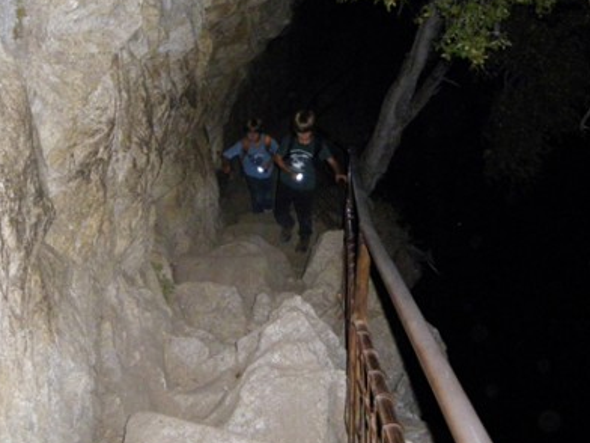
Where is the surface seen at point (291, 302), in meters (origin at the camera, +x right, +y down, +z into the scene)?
(-0.04, 0.73, 5.20)

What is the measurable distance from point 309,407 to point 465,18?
5.58m

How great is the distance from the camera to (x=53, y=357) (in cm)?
372

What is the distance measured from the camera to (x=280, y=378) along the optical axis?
4370mm

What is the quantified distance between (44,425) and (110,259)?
1.94 m

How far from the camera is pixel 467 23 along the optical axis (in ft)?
24.0

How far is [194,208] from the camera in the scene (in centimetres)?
842

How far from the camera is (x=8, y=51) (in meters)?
3.50

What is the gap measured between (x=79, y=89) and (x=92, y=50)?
0.43 m

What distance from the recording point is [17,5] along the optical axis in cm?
377

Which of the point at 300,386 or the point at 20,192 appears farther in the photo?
the point at 300,386

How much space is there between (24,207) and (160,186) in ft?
11.8

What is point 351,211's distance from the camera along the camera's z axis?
21.1 feet

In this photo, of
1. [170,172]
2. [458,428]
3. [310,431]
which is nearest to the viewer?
[458,428]

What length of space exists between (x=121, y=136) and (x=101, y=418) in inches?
104

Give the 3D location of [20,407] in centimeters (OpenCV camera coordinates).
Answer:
(-162, 109, 333)

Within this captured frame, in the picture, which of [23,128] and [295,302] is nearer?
[23,128]

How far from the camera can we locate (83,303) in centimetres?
447

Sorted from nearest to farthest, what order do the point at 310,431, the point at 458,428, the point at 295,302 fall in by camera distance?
1. the point at 458,428
2. the point at 310,431
3. the point at 295,302

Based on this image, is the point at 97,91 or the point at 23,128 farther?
the point at 97,91

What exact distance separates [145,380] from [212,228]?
443 cm

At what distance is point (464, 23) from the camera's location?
740 centimetres

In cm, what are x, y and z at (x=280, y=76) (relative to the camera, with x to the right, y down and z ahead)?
(-45, -446, 1669)
